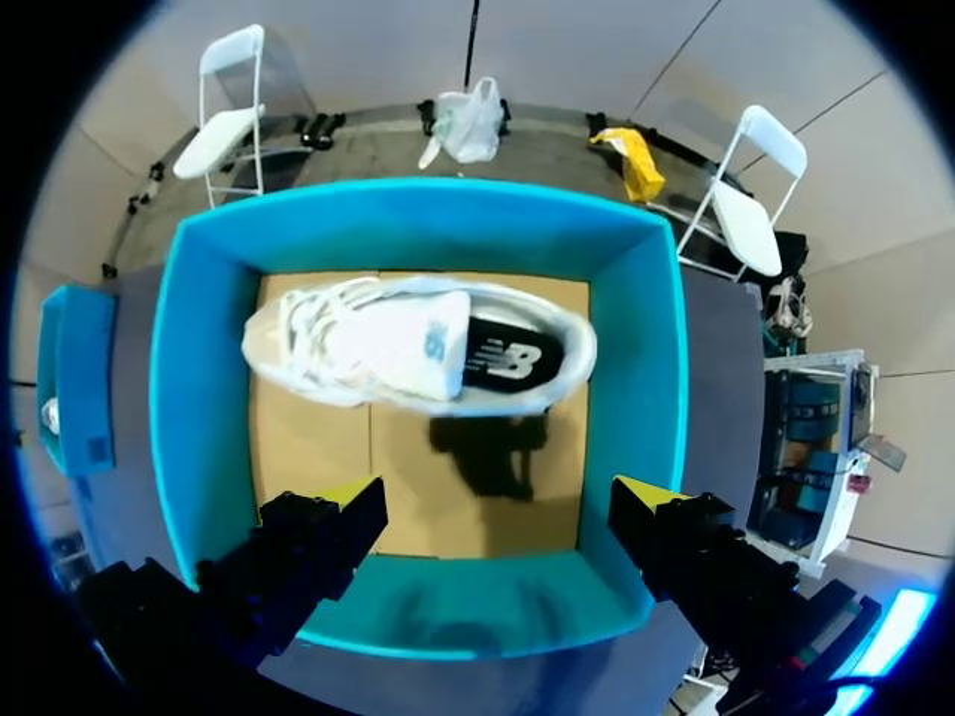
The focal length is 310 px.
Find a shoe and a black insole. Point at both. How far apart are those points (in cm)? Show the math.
Shoe: at (426, 343), depth ≈ 17.8 cm
Black insole: at (512, 358), depth ≈ 25.0 cm
Offset across the image ≈ 5.4 cm
Depth offset = 25.0 - 17.8 = 7.2 cm
Straight-line distance = √(offset across the image² + depth offset²) = √(5.4² + 7.2²) = 9.0 cm
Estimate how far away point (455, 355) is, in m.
0.18
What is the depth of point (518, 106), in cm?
115.5
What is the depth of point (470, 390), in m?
0.23
